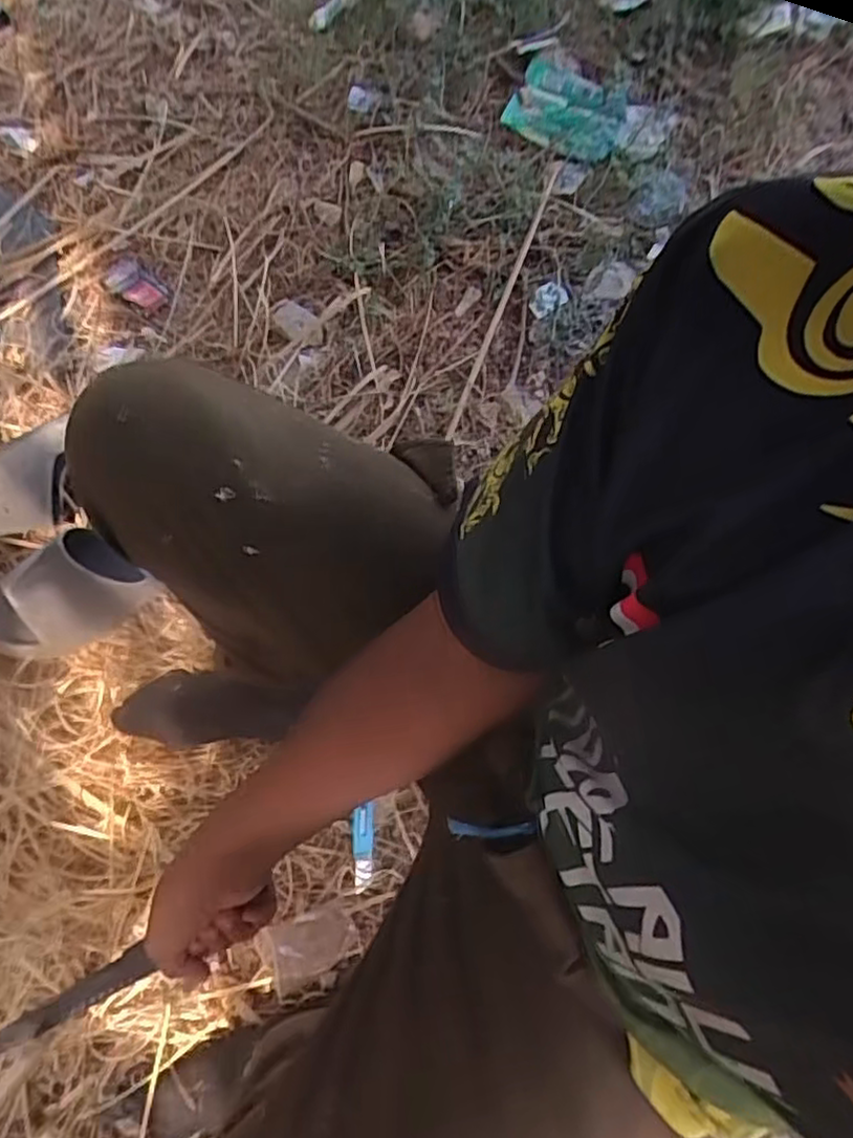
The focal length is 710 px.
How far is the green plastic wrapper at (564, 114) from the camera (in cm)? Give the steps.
Opposite edges: (513, 94), (616, 149)
True size: about 16.6 cm
Size in the image = sqrt((616 - 513)^2 + (149 - 94)^2) = 117 px
Distance from the camera = focal length * true size / size in the image = 710 * 16.6 / 117 = 100.7 cm
